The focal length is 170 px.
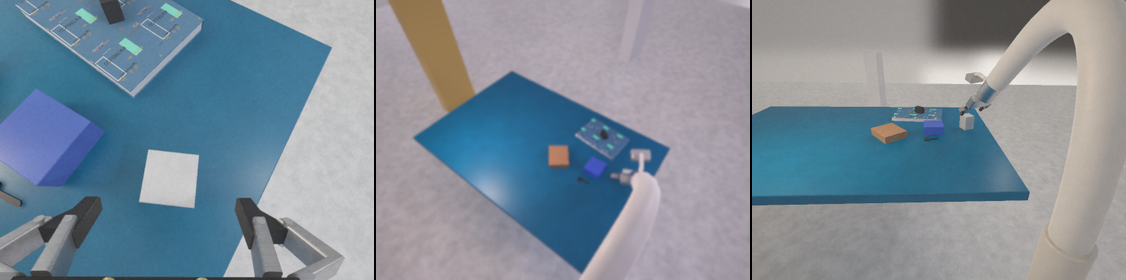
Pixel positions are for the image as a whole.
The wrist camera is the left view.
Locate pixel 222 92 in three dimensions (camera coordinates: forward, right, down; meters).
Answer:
(0.223, 0.048, -0.064)

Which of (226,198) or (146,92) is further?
(146,92)

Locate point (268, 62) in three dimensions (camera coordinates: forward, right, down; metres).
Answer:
(0.239, 0.118, -0.112)

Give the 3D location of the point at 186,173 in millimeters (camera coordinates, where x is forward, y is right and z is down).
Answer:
(135, -1, 27)

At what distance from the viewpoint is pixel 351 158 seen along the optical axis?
920 millimetres

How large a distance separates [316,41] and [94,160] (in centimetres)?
35.6

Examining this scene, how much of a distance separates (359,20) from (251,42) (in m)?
1.70

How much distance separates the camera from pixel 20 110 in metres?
0.17

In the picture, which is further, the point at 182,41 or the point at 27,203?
the point at 182,41

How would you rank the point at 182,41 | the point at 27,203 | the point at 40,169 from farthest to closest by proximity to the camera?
the point at 182,41, the point at 27,203, the point at 40,169

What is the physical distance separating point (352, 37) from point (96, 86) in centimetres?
173.9

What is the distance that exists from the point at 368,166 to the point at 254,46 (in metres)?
1.15

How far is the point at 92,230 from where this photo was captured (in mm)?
172

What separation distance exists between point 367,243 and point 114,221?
1.21 meters

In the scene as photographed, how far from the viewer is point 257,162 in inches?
7.74

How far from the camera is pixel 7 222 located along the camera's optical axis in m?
0.17

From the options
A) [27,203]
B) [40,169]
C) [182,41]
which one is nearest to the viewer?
[40,169]

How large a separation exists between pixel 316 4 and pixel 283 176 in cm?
137.9

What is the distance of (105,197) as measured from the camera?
0.594 feet

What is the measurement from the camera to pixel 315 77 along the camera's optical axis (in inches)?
9.20

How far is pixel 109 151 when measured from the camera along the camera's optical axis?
0.20 m

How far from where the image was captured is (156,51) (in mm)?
219
